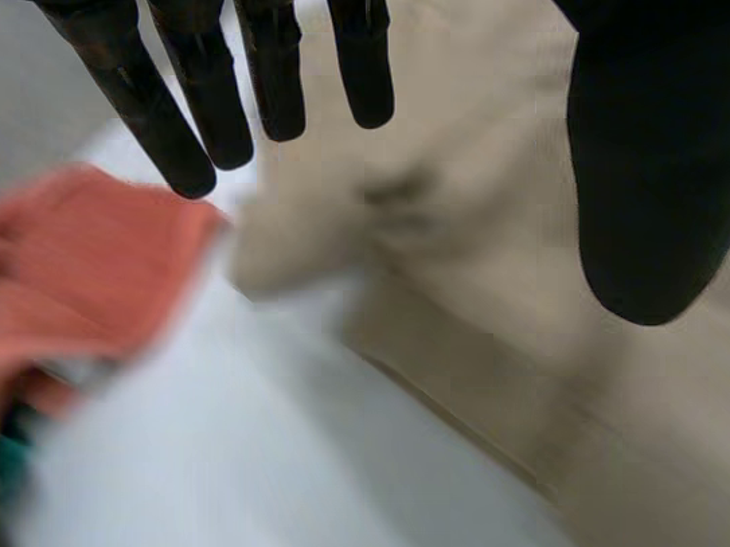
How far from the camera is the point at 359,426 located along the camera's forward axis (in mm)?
224

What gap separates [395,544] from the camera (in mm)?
194

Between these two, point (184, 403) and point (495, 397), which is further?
point (184, 403)

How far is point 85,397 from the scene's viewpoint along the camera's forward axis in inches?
11.96

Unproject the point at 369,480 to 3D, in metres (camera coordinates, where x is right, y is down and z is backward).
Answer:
(0.002, 0.083, -0.210)

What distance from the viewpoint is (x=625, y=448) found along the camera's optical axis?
7.01 inches

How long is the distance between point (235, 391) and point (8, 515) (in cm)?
14.7

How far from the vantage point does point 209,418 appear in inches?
10.17

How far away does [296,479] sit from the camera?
0.222m

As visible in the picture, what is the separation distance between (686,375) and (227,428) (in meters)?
0.193

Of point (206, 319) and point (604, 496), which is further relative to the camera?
point (206, 319)

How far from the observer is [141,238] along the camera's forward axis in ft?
1.132

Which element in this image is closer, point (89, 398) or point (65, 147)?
point (89, 398)

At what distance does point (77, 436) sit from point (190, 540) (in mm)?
109

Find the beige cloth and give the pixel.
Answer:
(499, 241)

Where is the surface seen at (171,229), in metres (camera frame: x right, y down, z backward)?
(-0.128, -0.029, -0.349)

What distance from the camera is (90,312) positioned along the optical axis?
31.0 centimetres

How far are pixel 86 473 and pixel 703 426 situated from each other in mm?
282
